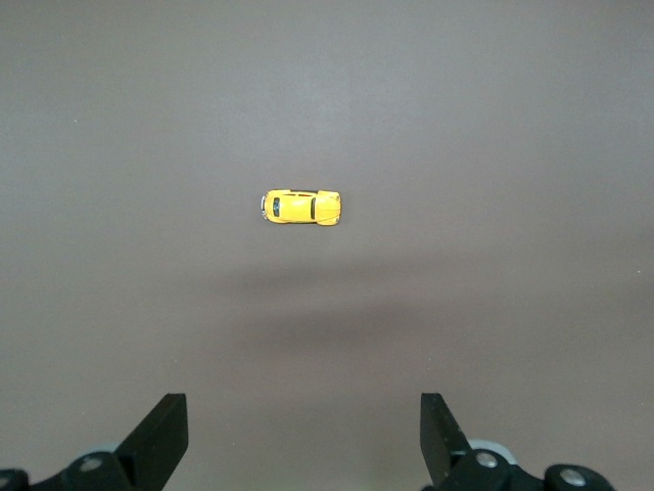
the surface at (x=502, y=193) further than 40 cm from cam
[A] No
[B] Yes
B
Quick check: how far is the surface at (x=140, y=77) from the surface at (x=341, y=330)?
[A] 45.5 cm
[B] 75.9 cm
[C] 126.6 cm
A
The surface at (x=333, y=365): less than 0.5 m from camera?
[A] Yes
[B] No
B
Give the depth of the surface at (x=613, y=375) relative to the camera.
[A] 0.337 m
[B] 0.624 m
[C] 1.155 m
B
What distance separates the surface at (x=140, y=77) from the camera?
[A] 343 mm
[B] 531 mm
B
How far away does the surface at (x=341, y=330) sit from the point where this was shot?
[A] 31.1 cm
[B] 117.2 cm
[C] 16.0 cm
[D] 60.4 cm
D
